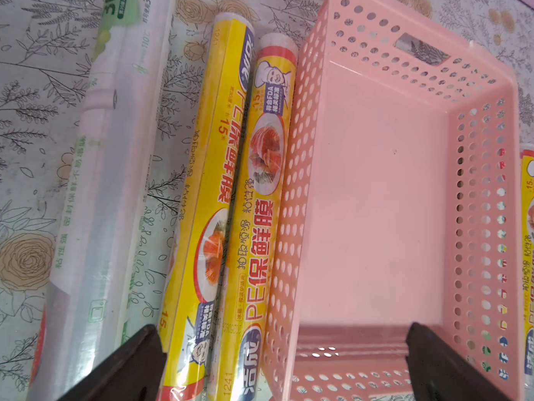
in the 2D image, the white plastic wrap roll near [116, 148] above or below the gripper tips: above
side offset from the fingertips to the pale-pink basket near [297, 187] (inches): 0.3 to the right
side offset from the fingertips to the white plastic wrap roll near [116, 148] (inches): 4.6 to the left
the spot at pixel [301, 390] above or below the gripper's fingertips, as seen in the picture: below
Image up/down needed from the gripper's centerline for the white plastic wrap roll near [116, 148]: up
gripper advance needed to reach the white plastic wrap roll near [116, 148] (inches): 4.2
